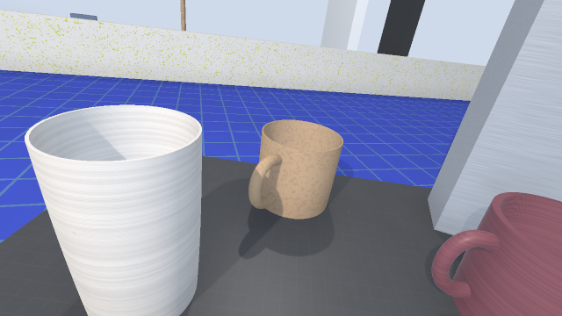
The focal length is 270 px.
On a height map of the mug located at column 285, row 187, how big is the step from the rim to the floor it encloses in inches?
2.6
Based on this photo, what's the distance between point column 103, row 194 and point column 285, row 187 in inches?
6.2
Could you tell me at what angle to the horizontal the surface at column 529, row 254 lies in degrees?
89
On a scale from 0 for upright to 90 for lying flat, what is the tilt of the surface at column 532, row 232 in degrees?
2
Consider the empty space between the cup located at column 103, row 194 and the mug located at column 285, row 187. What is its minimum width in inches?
2.0
